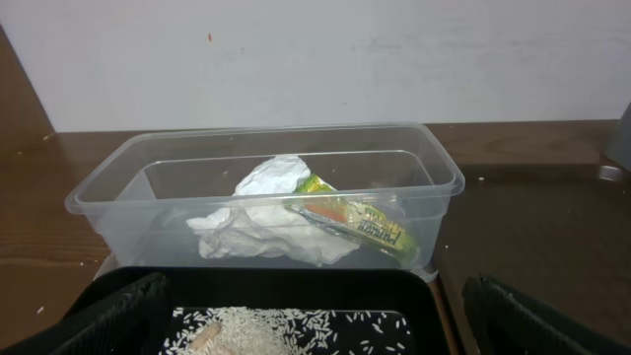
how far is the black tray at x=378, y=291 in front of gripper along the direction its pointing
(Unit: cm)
About 12.4cm, forward only.
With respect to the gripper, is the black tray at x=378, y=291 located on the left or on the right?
That's right.
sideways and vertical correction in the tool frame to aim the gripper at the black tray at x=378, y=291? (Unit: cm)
It's 5.0cm to the right and 12.6cm down in the gripper's frame.
